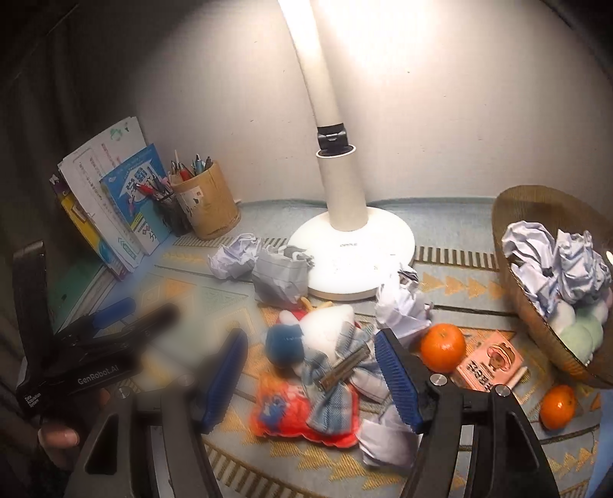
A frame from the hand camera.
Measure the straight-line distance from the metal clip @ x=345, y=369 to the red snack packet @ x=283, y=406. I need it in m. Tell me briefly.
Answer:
~0.054 m
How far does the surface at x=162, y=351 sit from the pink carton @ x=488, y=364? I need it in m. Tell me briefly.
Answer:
Around 0.346 m.
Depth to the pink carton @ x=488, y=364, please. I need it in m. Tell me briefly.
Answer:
It's about 0.134 m away.
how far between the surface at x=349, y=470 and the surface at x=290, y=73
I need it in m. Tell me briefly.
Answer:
About 0.423 m.
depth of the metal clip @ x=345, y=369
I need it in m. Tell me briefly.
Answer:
I'd estimate 0.152 m.
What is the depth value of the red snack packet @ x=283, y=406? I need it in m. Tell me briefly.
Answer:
Roughly 0.154 m from the viewpoint.
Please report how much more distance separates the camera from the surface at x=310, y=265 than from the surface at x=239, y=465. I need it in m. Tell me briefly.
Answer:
0.118 m behind.
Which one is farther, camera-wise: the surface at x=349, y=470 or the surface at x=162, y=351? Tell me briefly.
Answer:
The surface at x=162, y=351.
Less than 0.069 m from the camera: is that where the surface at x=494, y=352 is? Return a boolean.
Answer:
False
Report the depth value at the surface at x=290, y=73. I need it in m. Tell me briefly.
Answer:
0.230 m, roughly.
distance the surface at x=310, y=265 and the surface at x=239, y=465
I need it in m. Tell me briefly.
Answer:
Estimated: 0.213 m.
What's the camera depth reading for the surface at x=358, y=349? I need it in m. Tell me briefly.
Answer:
Roughly 0.161 m.
